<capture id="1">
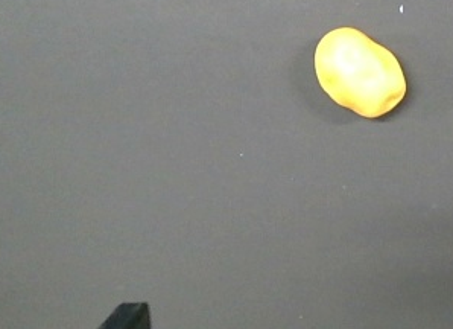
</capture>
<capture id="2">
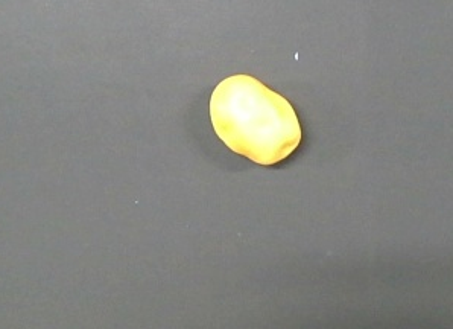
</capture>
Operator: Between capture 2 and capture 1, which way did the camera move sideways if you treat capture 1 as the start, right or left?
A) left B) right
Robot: B) right
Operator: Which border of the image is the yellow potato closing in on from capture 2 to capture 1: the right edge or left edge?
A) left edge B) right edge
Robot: B) right edge
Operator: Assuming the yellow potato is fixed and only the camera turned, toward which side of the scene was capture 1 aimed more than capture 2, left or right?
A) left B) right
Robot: A) left
